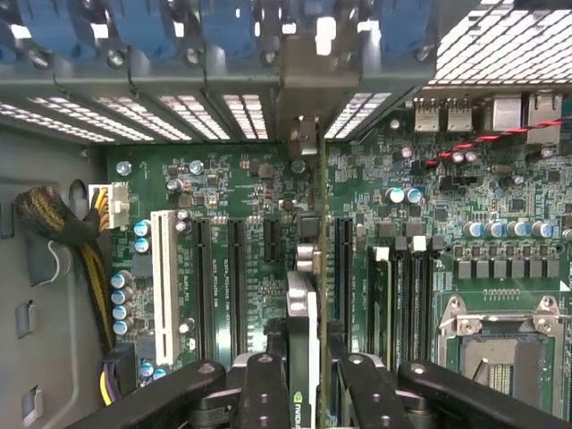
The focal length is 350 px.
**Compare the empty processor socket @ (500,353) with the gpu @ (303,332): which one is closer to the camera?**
The gpu

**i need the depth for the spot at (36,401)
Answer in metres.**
0.151 m

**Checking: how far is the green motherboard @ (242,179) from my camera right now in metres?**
0.203 m

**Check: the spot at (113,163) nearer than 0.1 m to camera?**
No

